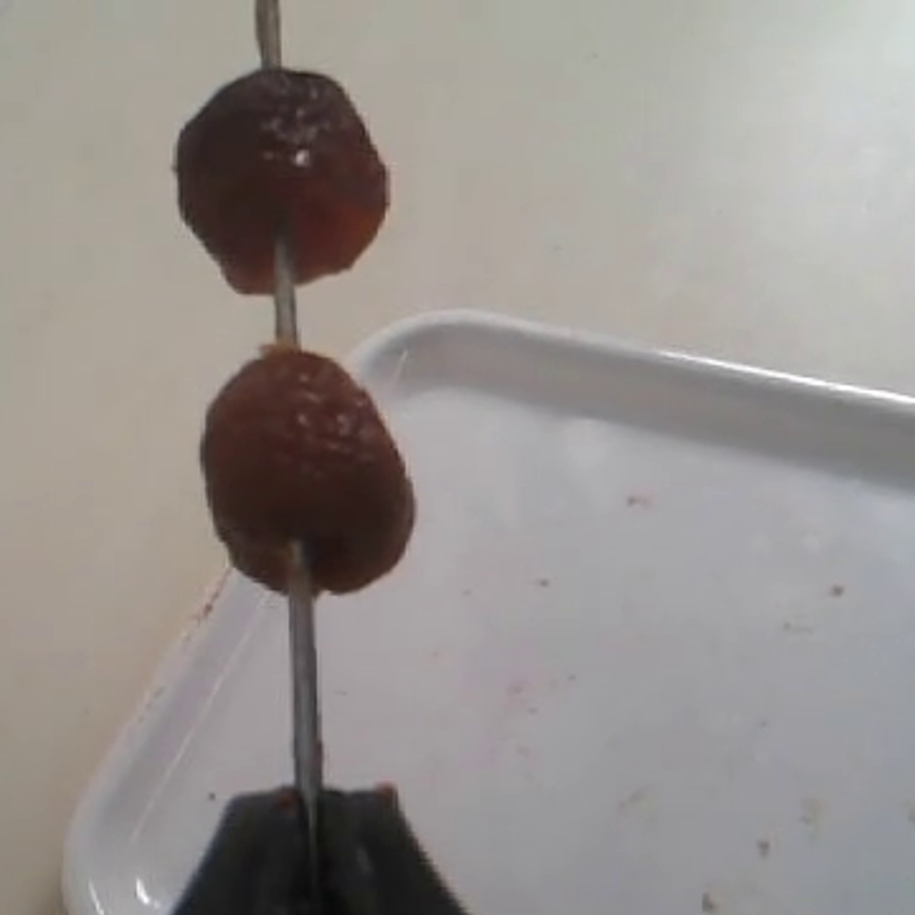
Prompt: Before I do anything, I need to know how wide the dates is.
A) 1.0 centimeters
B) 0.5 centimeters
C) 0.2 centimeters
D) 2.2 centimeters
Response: D

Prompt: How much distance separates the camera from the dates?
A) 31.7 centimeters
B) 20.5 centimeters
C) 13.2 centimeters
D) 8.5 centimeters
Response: C

